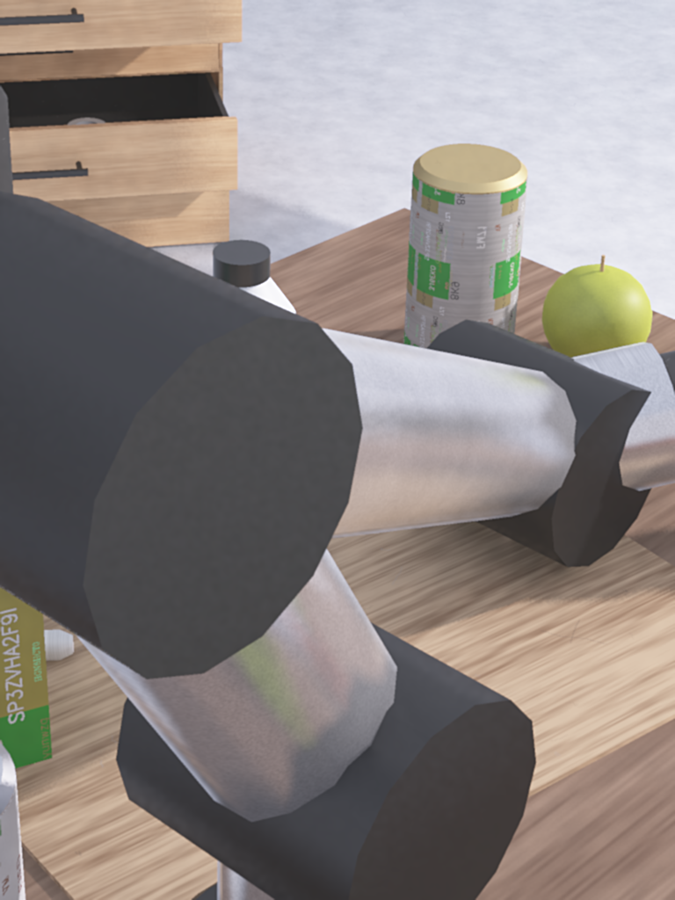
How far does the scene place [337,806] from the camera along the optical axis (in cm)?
58.9

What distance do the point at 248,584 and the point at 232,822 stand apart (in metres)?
0.153

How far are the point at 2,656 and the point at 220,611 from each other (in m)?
0.345

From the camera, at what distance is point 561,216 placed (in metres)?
2.949

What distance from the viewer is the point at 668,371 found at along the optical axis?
966mm

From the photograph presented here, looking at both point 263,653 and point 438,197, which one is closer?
point 263,653

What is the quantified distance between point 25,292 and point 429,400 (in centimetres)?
24.0

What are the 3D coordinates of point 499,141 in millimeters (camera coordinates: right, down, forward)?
(265, -506, 3197)

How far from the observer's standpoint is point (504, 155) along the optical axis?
1.127 metres

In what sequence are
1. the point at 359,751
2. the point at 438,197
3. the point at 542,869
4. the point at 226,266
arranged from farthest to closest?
the point at 438,197 > the point at 226,266 > the point at 542,869 > the point at 359,751

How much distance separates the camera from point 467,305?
3.695 ft

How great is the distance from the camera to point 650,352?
0.968 meters

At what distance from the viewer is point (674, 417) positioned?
0.951m

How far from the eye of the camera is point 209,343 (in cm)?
44.1

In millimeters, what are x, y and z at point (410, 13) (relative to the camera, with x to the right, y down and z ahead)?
(138, -832, 3726)

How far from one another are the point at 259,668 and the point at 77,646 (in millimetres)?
393

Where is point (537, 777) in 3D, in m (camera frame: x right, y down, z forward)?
(0.086, 0.142, 0.845)

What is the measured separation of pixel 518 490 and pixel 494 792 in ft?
0.737

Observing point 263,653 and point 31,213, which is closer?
point 31,213

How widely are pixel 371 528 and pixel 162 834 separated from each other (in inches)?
7.97

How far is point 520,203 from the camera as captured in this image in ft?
3.644

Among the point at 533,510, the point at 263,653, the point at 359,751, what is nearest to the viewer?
the point at 263,653

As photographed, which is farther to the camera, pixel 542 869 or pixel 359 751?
pixel 542 869
